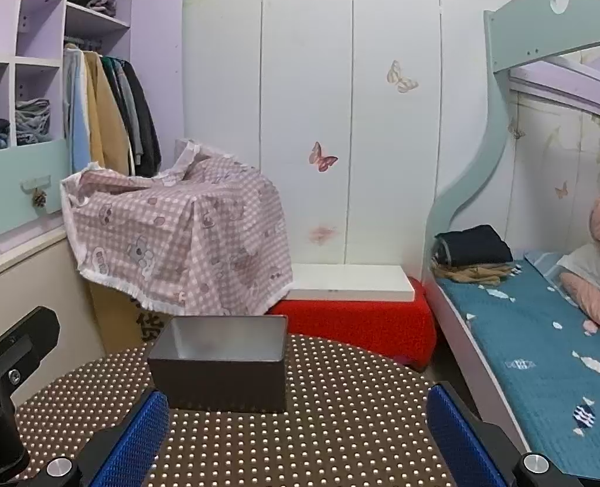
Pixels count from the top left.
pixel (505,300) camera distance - 121 cm
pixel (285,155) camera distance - 160 cm
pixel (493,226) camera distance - 159 cm
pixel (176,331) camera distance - 39 cm
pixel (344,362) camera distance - 44 cm
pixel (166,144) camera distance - 153 cm
